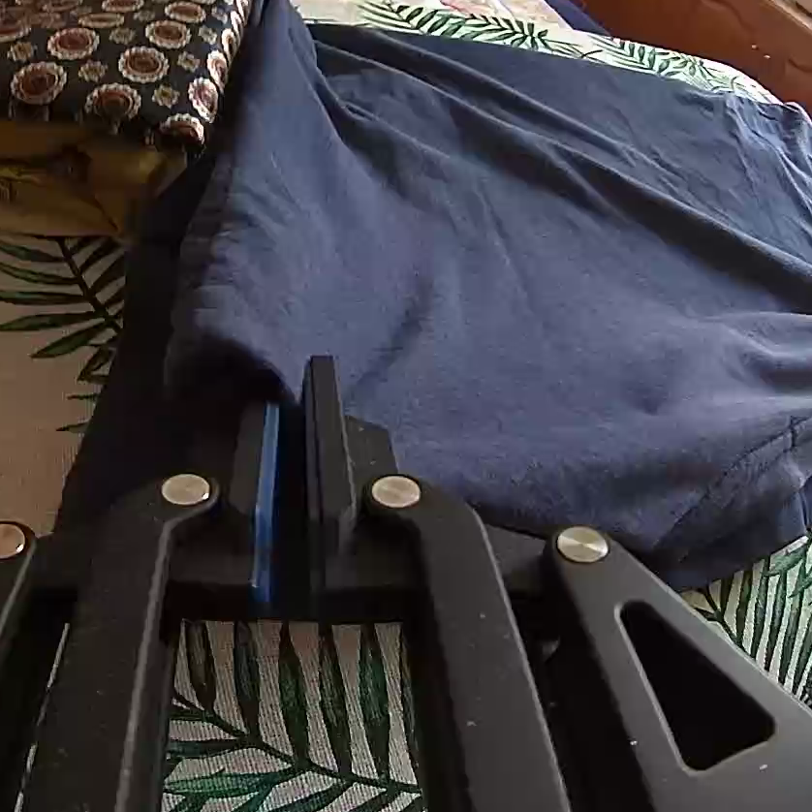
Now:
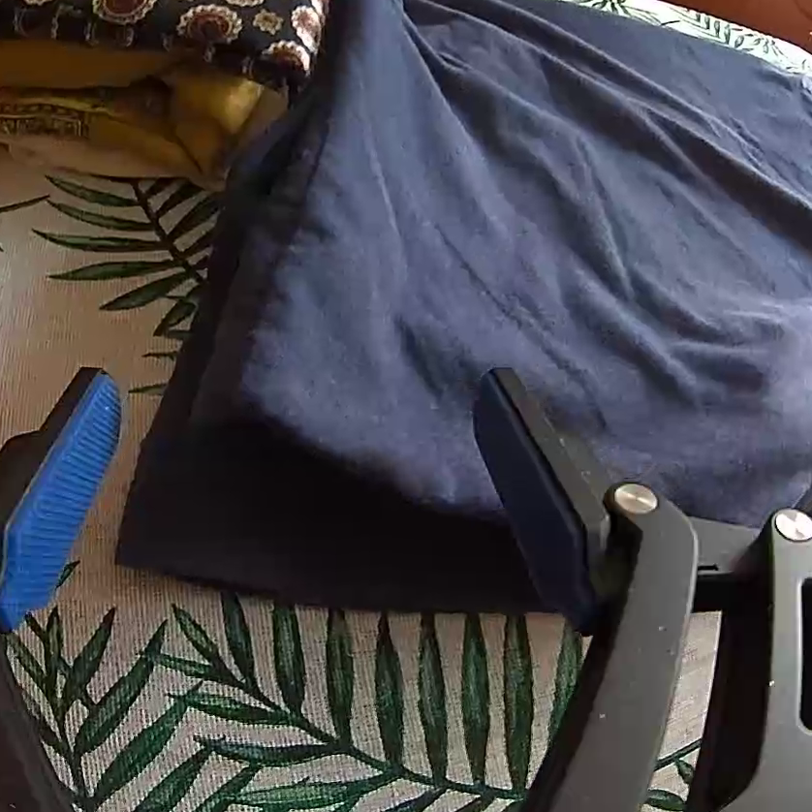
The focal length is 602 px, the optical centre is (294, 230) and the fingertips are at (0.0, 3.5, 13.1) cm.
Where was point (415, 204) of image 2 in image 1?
[319, 249]
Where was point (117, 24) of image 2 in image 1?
[33, 104]
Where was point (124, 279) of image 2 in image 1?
[52, 330]
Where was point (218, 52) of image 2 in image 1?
[122, 126]
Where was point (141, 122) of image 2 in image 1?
[62, 187]
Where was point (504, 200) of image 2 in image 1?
[407, 240]
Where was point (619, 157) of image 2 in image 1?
[524, 193]
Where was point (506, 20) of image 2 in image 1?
[417, 66]
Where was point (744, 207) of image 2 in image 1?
[654, 233]
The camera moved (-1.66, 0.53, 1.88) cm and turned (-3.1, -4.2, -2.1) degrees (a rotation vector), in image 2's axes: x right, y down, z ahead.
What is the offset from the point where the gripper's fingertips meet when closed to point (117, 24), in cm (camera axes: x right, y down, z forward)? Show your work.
In image 1: (33, 104)
Lens distortion: noticeable, but triangulation still works here
Without the rotation = (33, 104) rotated by (3.1, 4.2, 2.1) degrees = (86, 65)
Parallax in y = 65 - 24 = 41 px
Pixels from centre = 65 - 230 = -165 px
Depth = (focal length × move down - pixels from centre × move ahead) / parallax = (602 × 0.53 - (-165) × 1.88) / 41 = (319.06 - (-310.2)) / 41 = 629.26 / 41 = 15.3 cm
Right of the camera ≈ -4.8 cm
Down from the camera ≈ -5.6 cm
From the fingertips = (right, down, depth) - fingertips = (-4.8, -5.6, 15.3) - (0.0, 3.5, 13.1) = (-4.8, -9.1, 2.2) cm
Is that point where the fingertips would close? no
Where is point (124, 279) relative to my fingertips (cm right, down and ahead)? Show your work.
In image 1: (52, 330)
Lens distortion: too large to triangulate
Estimated depth ≈ 17.4 cm
Right of the camera ≈ -5.1 cm
Down from the camera ≈ 1.5 cm
From the fingertips = (right, down, depth) - fingertips = (-5.1, 1.5, 17.4) - (0.0, 3.5, 13.1) = (-5.1, -2.0, 4.3) cm
Is that point where the fingertips would close? no
